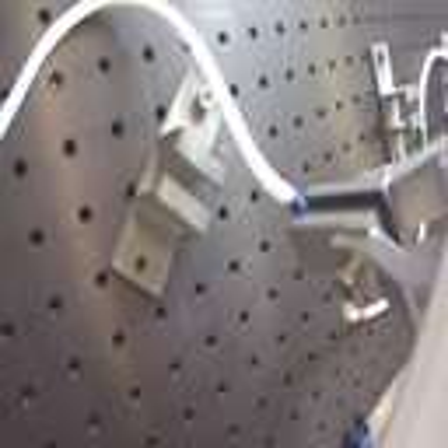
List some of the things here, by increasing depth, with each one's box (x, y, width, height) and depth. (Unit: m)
- gray metal bracket: [112, 74, 112, 224], 0.170 m
- gray metal bracket: [371, 42, 45, 122], 0.301 m

